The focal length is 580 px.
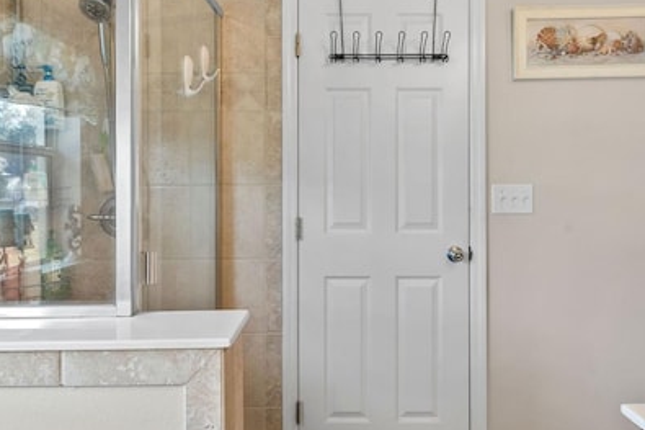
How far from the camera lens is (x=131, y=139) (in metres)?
1.30

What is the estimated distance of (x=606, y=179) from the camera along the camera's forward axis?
247 cm

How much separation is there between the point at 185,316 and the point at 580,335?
1.93 metres

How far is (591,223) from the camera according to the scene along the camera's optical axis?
97.9 inches

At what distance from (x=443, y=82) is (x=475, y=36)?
24cm

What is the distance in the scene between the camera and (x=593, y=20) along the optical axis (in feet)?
7.93

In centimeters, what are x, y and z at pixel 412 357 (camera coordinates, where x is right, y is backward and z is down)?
(39, -251, 61)

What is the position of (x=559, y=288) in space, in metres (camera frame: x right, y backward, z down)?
(1.03, -2.50, 0.32)

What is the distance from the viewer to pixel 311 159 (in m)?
2.48

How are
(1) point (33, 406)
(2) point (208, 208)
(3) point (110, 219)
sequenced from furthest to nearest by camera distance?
(2) point (208, 208) > (3) point (110, 219) > (1) point (33, 406)

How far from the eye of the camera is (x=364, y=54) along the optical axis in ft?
8.03

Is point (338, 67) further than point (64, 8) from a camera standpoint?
Yes

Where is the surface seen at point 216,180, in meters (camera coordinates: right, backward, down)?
(-0.45, -2.43, -0.15)

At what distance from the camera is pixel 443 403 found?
251 cm

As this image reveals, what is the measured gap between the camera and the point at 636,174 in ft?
8.09

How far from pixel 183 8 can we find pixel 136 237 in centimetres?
91

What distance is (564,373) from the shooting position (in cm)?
251

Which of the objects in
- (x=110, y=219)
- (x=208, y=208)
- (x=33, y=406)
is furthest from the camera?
(x=208, y=208)

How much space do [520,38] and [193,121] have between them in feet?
4.66

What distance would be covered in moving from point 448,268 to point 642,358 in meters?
0.93

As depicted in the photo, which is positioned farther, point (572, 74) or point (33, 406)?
point (572, 74)

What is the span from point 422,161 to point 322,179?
44 centimetres
